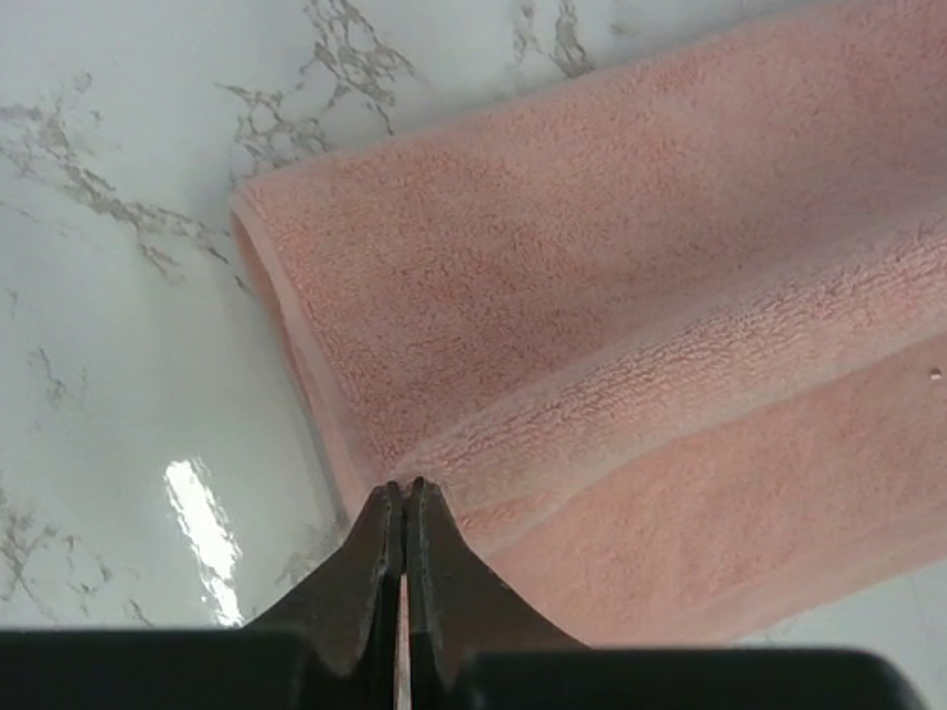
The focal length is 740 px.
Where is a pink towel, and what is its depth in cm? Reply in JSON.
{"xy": [614, 398], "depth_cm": 16.0}
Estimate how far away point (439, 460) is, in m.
0.150
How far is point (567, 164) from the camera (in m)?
0.253
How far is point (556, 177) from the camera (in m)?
0.252
